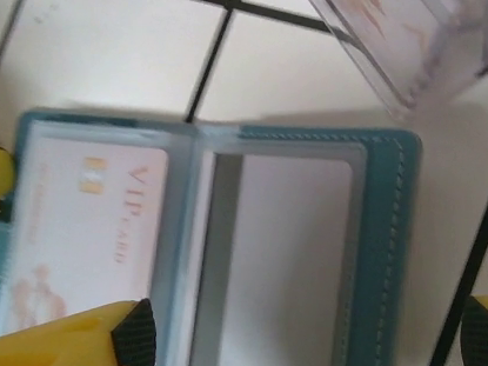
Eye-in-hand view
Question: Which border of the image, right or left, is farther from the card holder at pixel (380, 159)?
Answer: left

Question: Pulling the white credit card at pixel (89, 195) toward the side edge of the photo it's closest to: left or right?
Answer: left

